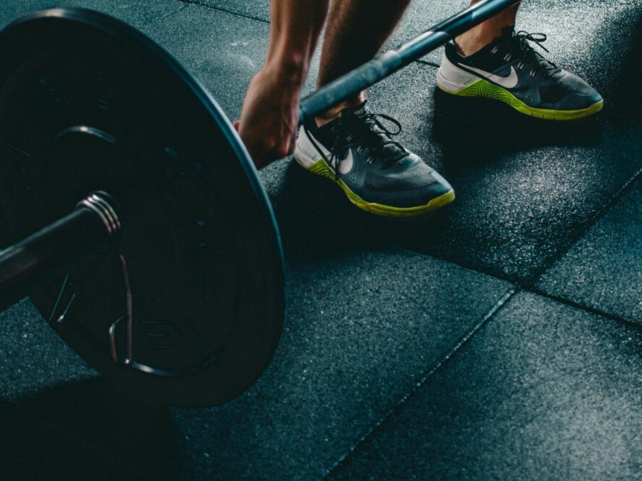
### Does the gray sneaker at pixel <518, 79> measure less than 0.2 feet from side to side?
(A) No (B) Yes
A

### Tell me which is bigger: the gray sneaker at pixel <518, 79> or the black weight plate at pixel <161, 193>.
(A) the gray sneaker (B) the black weight plate
B

### Tell me the distance between the camera and the gray sneaker at pixel <518, 79>.
(A) 12 feet (B) 7 feet (C) 33 feet (D) 19 feet
B

### distance from camera to the black weight plate at pixel <161, 193> (feet)? Round it.
5 feet

